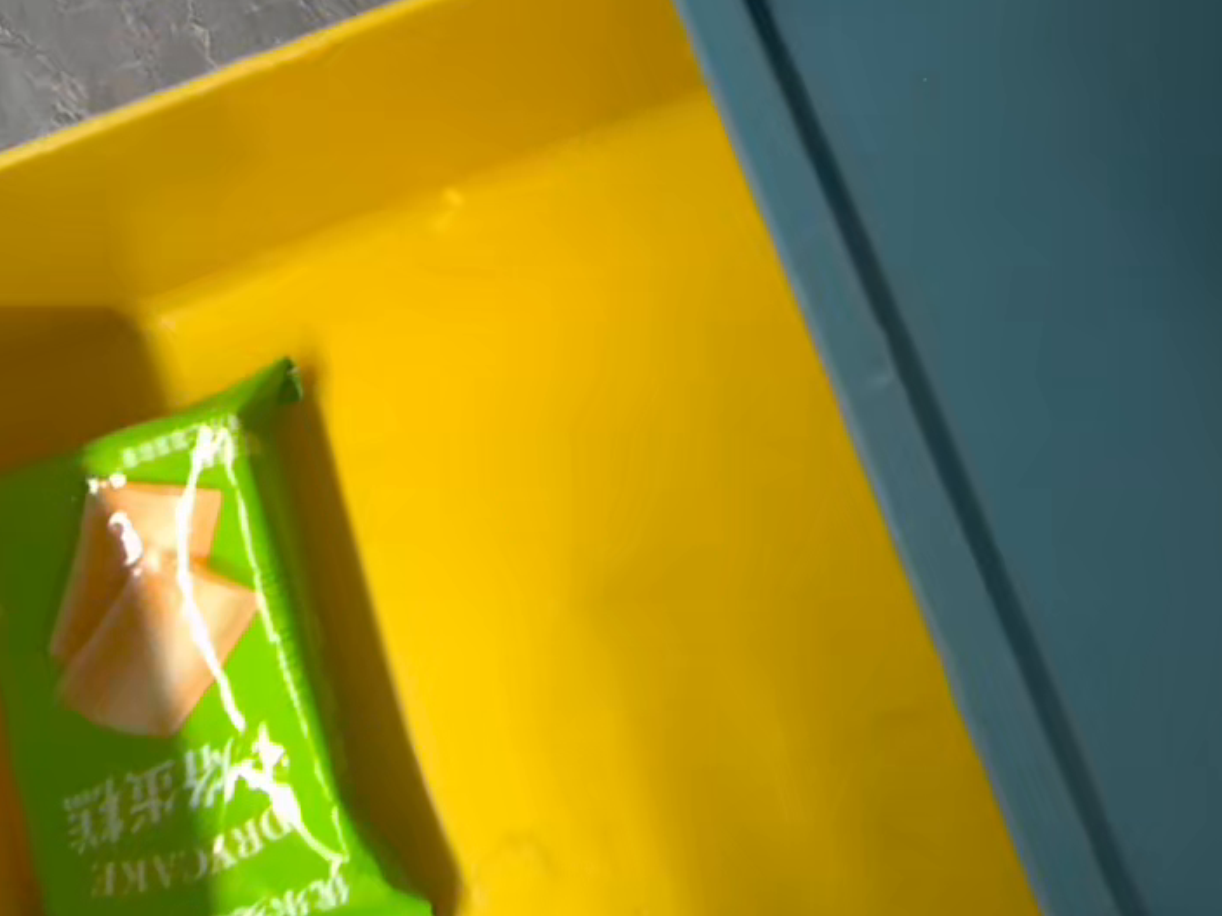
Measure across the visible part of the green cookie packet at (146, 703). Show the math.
Real size ~ 4.5 cm
Edges: (8, 739), (317, 660)
Size in pixels = sqrt((317 - 8)**2 + (739 - 660)**2) = 319 px
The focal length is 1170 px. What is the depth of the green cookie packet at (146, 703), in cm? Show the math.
Depth = focal length * real size / size in pixels = 1170 * 4.5 / 319 = 16.5 cm
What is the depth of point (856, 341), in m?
0.104
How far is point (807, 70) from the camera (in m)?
0.109
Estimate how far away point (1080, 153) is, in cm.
11.0
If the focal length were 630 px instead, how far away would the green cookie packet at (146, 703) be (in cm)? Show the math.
Depth = focal length * real size / size in pixels = 630 * 4.5 / 319 = 8.9 cm
